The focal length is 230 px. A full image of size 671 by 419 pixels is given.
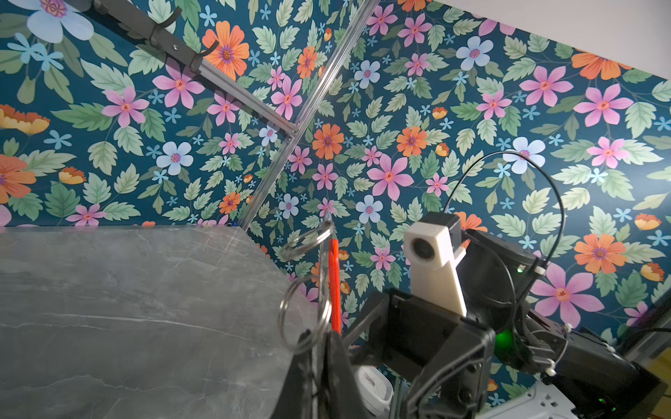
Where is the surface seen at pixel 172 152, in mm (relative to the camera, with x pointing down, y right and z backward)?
(-137, -369, -578)

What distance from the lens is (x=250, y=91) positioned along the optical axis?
2.101ft

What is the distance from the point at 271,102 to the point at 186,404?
2.261 feet

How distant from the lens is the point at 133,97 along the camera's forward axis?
0.46 m

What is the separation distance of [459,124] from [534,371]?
1.974 ft

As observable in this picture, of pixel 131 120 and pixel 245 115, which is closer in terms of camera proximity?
pixel 131 120

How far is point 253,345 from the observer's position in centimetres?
50.3

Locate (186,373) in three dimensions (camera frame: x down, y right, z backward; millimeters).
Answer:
(247, -220, -382)

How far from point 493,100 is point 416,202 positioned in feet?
1.06

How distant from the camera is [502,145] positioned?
628 mm

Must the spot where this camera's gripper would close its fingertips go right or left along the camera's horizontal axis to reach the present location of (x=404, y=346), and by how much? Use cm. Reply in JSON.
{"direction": "right", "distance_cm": 8.2}

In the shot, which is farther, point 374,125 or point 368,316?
point 374,125

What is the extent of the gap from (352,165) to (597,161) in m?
0.60

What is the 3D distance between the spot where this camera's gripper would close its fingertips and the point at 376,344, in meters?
0.17

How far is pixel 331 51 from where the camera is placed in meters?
0.79

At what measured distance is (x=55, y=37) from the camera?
34.3 cm

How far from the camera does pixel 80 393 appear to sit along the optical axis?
29.2 cm

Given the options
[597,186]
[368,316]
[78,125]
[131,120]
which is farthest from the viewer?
[597,186]

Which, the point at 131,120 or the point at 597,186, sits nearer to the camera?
the point at 131,120

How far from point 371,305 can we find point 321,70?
793mm

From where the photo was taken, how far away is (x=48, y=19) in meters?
0.33

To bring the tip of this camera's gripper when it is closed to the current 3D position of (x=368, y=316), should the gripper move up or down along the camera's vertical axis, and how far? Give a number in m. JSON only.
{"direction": "down", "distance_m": 0.039}

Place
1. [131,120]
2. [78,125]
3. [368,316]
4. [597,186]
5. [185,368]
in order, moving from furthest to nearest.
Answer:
[597,186] → [131,120] → [78,125] → [185,368] → [368,316]

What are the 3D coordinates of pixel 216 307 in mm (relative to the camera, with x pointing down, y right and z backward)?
(200, -235, -525)

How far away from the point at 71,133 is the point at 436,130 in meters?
0.84

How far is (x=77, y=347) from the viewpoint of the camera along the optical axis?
1.068ft

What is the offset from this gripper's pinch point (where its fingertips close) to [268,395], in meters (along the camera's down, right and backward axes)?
(0.266, -0.098, -0.340)
